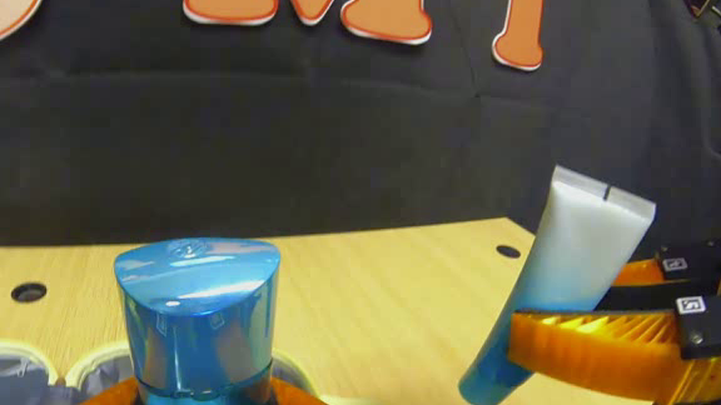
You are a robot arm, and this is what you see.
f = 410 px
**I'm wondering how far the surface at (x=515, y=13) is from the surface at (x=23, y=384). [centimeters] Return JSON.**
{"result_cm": 97.1}

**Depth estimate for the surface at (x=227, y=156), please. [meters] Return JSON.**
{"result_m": 0.579}

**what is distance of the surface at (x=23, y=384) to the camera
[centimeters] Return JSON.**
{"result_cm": 21.9}

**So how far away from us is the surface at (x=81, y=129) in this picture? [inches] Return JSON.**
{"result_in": 17.3}

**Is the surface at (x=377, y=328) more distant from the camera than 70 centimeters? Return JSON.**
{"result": false}

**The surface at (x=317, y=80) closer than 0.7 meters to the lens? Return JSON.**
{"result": true}

